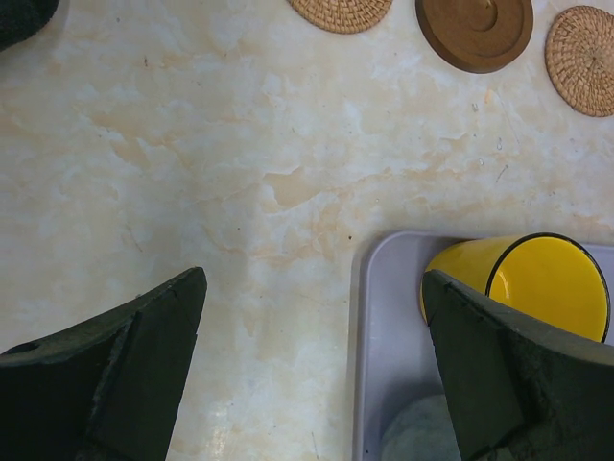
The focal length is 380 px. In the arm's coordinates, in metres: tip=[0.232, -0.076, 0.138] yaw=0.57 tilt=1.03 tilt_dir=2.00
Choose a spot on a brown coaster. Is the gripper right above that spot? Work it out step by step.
Brown coaster: at (478, 36)
Going straight down, the gripper lands at: (277, 281)
Offset right in the picture ≈ 0.167 m
Offset up in the picture ≈ 0.207 m
Picture right, in the arm's axes = (cos(yaw), sin(yaw)) = (cos(0.57), sin(0.57)) = (0.842, 0.540)
Picture up, in the arm's axes = (-sin(yaw), cos(yaw)) = (-0.540, 0.842)
Move = offset right × picture right + offset up × picture up = 0.167 × (0.842, 0.540) + 0.207 × (-0.540, 0.842) = (0.029, 0.264) m
Goal = tip + move = (0.232, -0.076) + (0.029, 0.264) = (0.261, 0.188) m
Length of the move = √(0.029² + 0.264²) = 0.266 m
Lined up (within 0.02 m)? 0.266 ≥ 0.02, so no
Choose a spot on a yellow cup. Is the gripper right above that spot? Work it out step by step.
Yellow cup: at (540, 274)
Going straight down, the gripper lands at: (277, 281)
Offset right in the picture ≈ 0.180 m
Offset up in the picture ≈ 0.005 m
Picture right, in the arm's axes = (cos(yaw), sin(yaw)) = (cos(0.57), sin(0.57)) = (0.842, 0.540)
Picture up, in the arm's axes = (-sin(yaw), cos(yaw)) = (-0.540, 0.842)
Move = offset right × picture right + offset up × picture up = 0.180 × (0.842, 0.540) + 0.005 × (-0.540, 0.842) = (0.149, 0.101) m
Goal = tip + move = (0.232, -0.076) + (0.149, 0.101) = (0.381, 0.025) m
Length of the move = √(0.149² + 0.101²) = 0.180 m
Lined up (within 0.02 m)? 0.180 ≥ 0.02, so no
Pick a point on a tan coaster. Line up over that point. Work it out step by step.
Tan coaster: at (580, 36)
Going straight down, the gripper lands at: (277, 281)
Offset right in the picture ≈ 0.280 m
Offset up in the picture ≈ 0.227 m
Picture right, in the arm's axes = (cos(yaw), sin(yaw)) = (cos(0.57), sin(0.57)) = (0.842, 0.540)
Picture up, in the arm's axes = (-sin(yaw), cos(yaw)) = (-0.540, 0.842)
Move = offset right × picture right + offset up × picture up = 0.280 × (0.842, 0.540) + 0.227 × (-0.540, 0.842) = (0.113, 0.342) m
Goal = tip + move = (0.232, -0.076) + (0.113, 0.342) = (0.345, 0.266) m
Length of the move = √(0.113² + 0.342²) = 0.360 m
Lined up already (within 0.02 m)? 0.360 ≥ 0.02, so no
